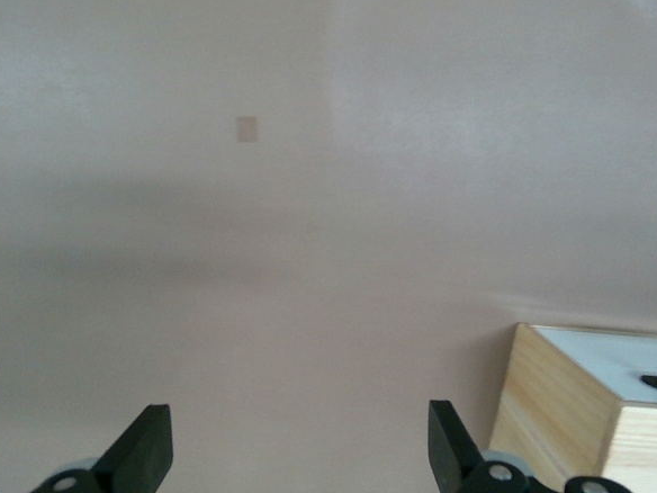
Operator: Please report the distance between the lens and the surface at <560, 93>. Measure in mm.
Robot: Approximately 537 millimeters
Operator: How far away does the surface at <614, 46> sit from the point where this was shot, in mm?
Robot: Approximately 526 millimeters
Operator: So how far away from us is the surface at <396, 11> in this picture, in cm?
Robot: Approximately 50.0 centimeters
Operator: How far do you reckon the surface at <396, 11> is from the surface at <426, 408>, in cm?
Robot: Approximately 52.8 centimeters
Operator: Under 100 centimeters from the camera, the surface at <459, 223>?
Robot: Yes
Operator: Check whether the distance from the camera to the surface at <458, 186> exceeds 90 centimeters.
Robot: No
